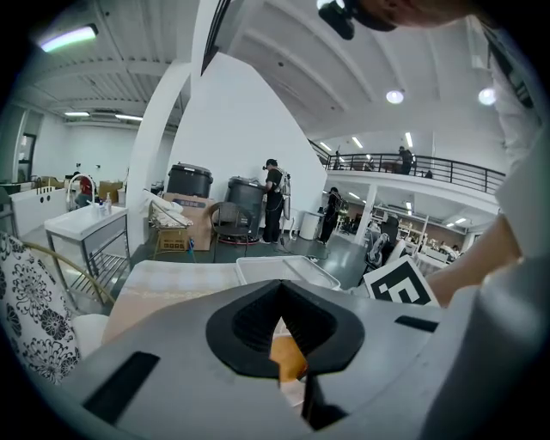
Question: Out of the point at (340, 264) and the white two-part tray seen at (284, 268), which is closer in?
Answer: white two-part tray seen at (284, 268)

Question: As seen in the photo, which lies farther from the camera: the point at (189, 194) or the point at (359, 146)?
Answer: point at (359, 146)

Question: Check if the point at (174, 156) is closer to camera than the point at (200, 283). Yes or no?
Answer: no

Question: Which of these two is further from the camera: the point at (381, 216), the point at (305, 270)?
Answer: point at (381, 216)

